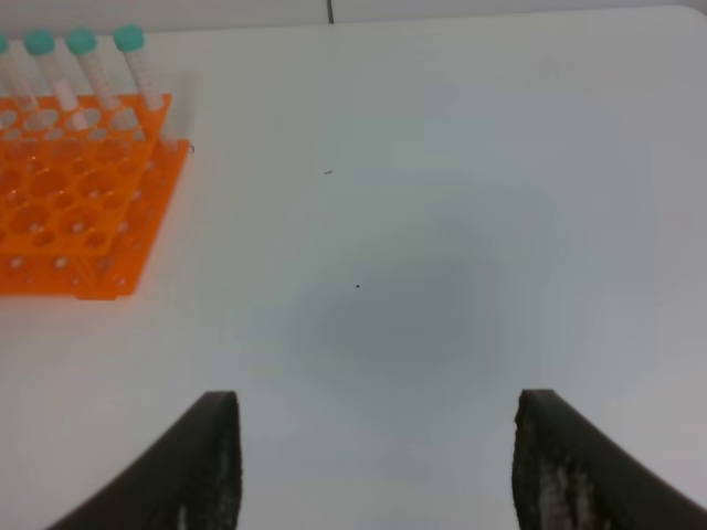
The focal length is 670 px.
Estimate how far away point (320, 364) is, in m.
0.434
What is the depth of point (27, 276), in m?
0.476
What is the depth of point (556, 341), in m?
0.431
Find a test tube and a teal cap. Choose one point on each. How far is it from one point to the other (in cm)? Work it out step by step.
Test tube: pixel (40, 46), depth ≈ 49.5 cm
Teal cap: pixel (128, 38), depth ≈ 49.2 cm
Gap across the image ≈ 6.6 cm
Depth gap = 49.5 − 49.2 = 0.3 cm
Total distance = √(gap across the image² + depth gap²) = √(6.6² + 0.3²) = 6.6 cm
